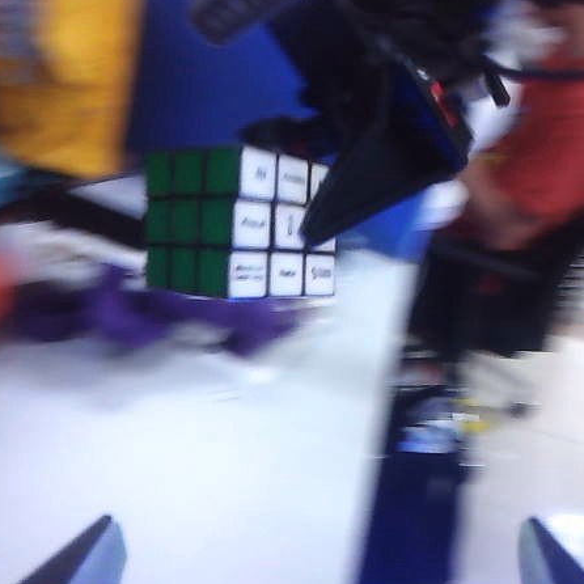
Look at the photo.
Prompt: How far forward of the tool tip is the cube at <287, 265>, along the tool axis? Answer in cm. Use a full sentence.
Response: The approach depth from the fingertips to the cube at <287, 265> is about 14 cm.

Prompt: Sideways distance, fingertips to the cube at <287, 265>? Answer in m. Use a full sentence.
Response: The TCP must translate sideways to align with the cube at <287, 265>, by 0.03 m left.

